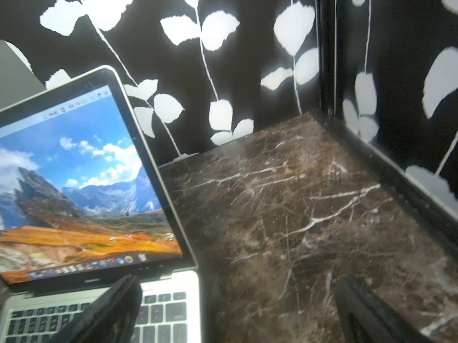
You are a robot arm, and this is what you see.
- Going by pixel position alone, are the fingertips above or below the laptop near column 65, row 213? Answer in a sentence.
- The fingertips appear below the laptop near column 65, row 213 in the frame.
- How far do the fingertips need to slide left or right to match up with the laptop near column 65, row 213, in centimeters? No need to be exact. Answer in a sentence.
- The side-to-side move that centers the gripper on the laptop near column 65, row 213 is 19 cm to the left.
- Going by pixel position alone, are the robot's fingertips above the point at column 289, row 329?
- Yes.
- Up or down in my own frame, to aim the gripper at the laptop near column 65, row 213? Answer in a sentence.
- For pointing at the laptop near column 65, row 213, the required vertical shift in the gripper's own frame is down.
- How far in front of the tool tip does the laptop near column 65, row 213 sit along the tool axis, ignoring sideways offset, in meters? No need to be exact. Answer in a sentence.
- Projected onto the approach axis, the distance from the fingertips to the laptop near column 65, row 213 comes to 0.12 m.
